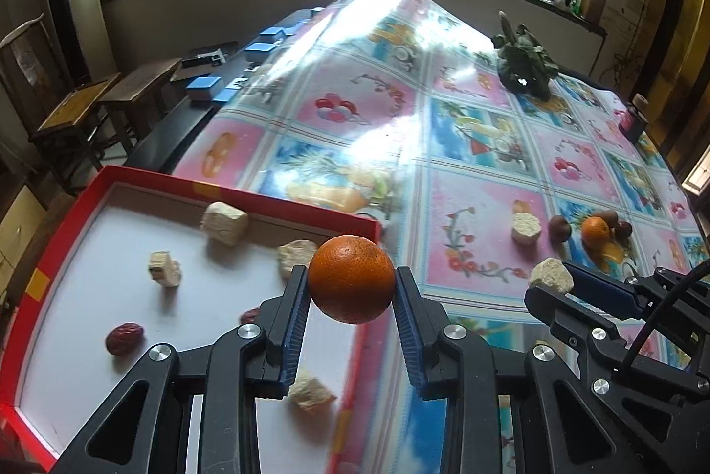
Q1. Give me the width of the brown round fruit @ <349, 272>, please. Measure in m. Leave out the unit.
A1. 0.032

